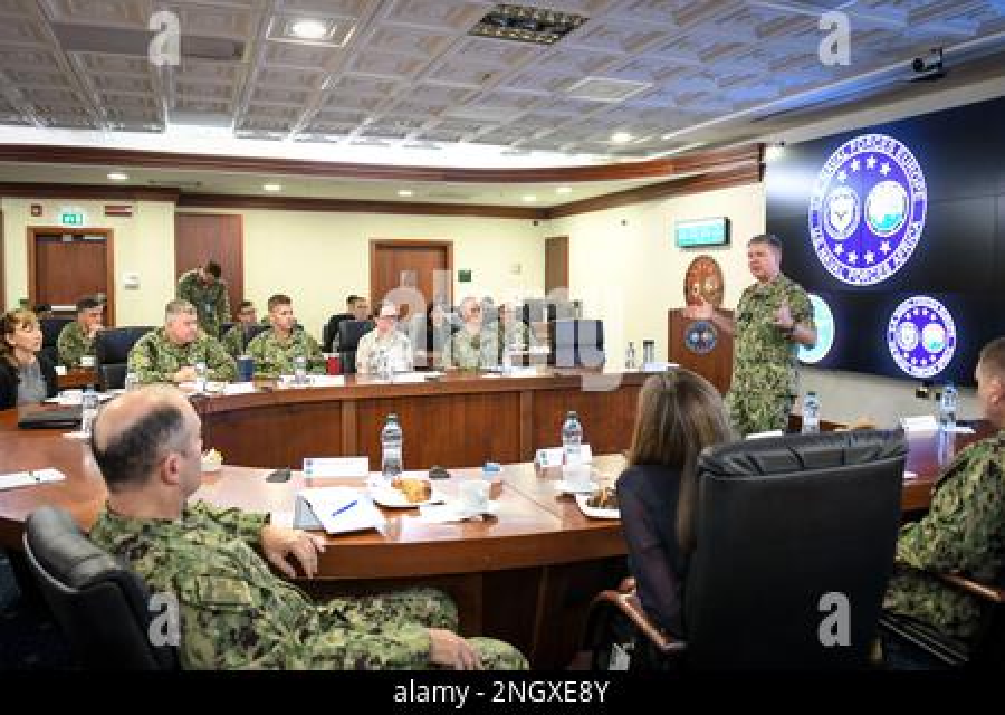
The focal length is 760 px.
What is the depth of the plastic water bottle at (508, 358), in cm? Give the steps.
Opposite edges: (508, 345), (508, 374)
Actual size ≈ 20.9 cm
Size in the image = 374 − 345 = 29 px
Depth = focal length × actual size ÷ size in the image = 760 × 20.9 ÷ 29 = 547.7 cm
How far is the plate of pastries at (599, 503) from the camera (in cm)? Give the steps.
Opposite edges: (575, 501), (616, 501)
Actual size ≈ 11.8 cm
Size in the image = 616 − 575 = 41 px
Depth = focal length × actual size ÷ size in the image = 760 × 11.8 ÷ 41 = 218.7 cm
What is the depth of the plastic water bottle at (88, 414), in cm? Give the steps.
Opposite edges: (91, 385), (88, 436)
Actual size ≈ 21.0 cm
Size in the image = √((91 − 88)² + (436 − 385)²) = 51 px
Depth = focal length × actual size ÷ size in the image = 760 × 21.0 ÷ 51 = 312.9 cm
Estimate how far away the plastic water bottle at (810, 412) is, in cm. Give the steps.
Opposite edges: (811, 391), (810, 433)
Actual size ≈ 18.4 cm
Size in the image = √((811 − 810)² + (433 − 391)²) = 42 px
Depth = focal length × actual size ÷ size in the image = 760 × 18.4 ÷ 42 = 333.0 cm
